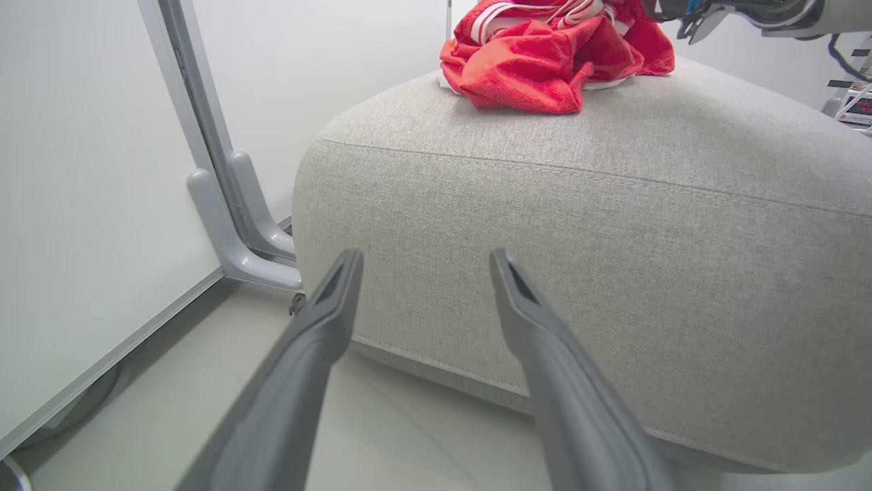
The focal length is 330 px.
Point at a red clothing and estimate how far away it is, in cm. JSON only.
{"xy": [531, 48], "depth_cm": 26.5}
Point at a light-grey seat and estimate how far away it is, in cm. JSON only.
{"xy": [673, 202], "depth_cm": 20.9}
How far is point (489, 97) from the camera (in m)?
0.273
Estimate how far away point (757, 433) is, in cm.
23.7
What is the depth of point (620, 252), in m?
0.220
